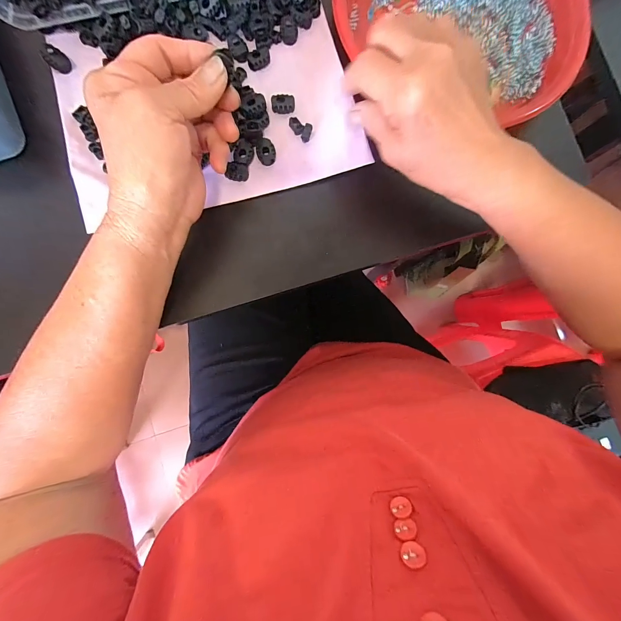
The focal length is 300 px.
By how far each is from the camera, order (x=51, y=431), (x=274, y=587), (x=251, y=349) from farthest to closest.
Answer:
(x=251, y=349)
(x=51, y=431)
(x=274, y=587)

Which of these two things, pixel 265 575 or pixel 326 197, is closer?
pixel 265 575

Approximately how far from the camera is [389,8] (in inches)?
11.86

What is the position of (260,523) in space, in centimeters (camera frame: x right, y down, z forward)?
(-3.0, 12.7, 18.1)

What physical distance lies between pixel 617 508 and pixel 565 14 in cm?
41.9

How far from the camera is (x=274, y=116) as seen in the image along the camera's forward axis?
283mm

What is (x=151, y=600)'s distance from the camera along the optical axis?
15.7 centimetres

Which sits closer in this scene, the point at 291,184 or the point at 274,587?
the point at 274,587

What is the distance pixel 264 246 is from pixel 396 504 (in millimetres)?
225

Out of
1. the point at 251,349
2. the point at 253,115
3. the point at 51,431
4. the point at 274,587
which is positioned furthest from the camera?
the point at 251,349

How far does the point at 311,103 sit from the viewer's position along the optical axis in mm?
285

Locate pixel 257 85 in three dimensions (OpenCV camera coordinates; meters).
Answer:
(-0.050, -0.213, 0.286)

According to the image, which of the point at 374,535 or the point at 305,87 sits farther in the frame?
the point at 305,87

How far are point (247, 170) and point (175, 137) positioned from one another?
0.097 m

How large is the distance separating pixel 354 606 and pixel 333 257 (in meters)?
0.239

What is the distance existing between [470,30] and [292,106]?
0.194 m

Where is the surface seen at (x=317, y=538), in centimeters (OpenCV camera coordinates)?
(0.4, 12.7, 16.8)

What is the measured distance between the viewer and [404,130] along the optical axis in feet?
0.646

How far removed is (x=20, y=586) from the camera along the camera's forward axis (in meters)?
0.157

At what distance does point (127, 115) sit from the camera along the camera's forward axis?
173 mm

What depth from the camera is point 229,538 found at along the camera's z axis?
0.575 feet

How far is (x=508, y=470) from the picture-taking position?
18.4 cm

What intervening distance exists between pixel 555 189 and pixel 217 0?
330 millimetres
